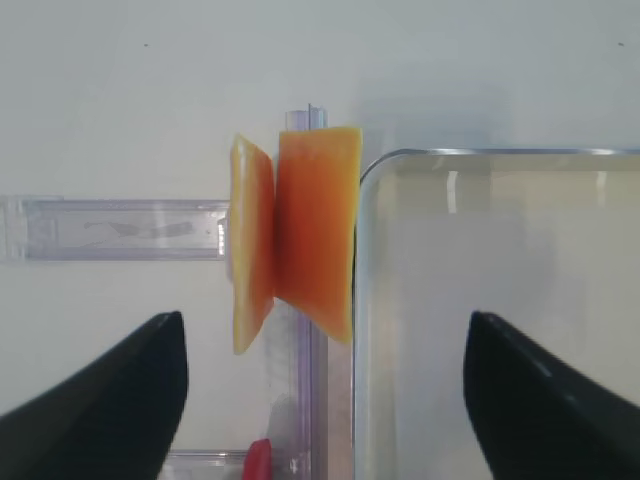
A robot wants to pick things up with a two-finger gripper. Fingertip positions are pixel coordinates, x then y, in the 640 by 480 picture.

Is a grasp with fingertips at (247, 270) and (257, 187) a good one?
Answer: No

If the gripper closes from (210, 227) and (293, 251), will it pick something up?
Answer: Yes

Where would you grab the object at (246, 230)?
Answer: [[217, 237], [285, 237]]

